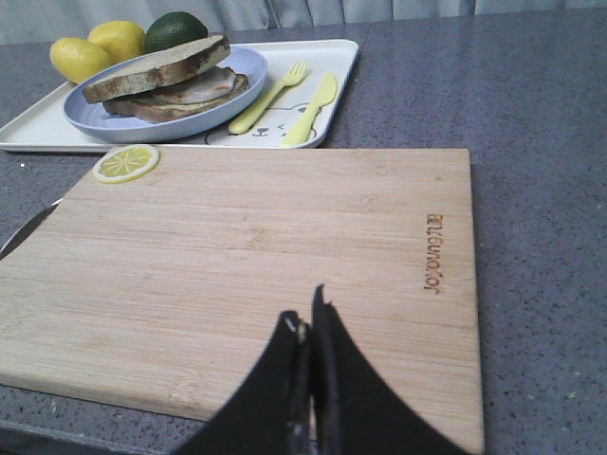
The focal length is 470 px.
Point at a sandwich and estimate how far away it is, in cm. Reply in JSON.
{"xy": [175, 82], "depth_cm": 46.9}
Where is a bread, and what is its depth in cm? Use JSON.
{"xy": [163, 68], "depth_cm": 45.1}
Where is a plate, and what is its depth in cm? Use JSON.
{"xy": [91, 118], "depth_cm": 52.0}
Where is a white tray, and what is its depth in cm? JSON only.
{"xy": [41, 130], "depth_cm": 54.5}
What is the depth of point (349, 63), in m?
0.549
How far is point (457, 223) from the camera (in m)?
0.306
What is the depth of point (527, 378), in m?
0.237
